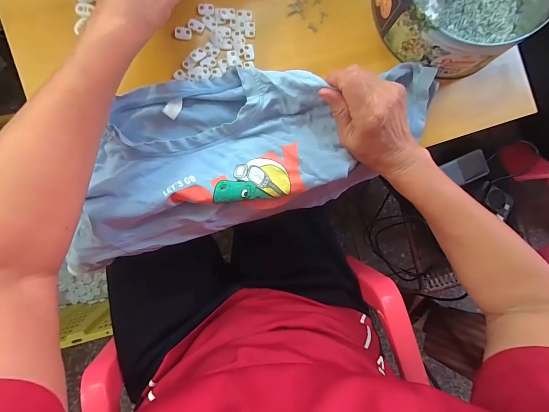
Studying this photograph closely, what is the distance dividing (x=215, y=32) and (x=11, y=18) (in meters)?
0.222

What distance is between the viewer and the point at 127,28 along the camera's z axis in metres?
0.254

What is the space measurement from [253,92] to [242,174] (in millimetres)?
93

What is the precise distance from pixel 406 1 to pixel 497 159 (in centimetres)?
43.6

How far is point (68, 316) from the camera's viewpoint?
708 millimetres

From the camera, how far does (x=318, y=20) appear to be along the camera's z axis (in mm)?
361

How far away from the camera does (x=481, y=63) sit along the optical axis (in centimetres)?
34.5

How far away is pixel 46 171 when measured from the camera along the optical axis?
0.728ft

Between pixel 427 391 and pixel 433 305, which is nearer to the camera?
pixel 427 391

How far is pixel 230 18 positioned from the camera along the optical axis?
347 mm

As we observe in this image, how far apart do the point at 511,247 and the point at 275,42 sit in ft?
1.144

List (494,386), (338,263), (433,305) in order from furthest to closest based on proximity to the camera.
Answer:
(433,305)
(338,263)
(494,386)

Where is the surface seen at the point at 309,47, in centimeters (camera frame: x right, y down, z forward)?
(4.3, -19.6, 36.2)

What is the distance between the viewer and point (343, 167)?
0.331 m

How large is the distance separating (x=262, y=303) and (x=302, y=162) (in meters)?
0.203

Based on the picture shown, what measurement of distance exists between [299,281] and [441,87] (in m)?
0.350

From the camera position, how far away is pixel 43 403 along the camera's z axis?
0.179 metres

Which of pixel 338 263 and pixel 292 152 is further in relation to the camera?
pixel 338 263

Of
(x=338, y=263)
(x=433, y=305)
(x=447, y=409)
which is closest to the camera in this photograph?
(x=447, y=409)

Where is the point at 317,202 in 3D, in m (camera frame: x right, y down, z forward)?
(0.068, -0.005, 0.463)

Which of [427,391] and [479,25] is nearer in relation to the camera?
[427,391]

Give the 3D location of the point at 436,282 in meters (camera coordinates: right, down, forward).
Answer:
(0.319, 0.150, 0.579)

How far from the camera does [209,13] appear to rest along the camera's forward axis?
1.131ft
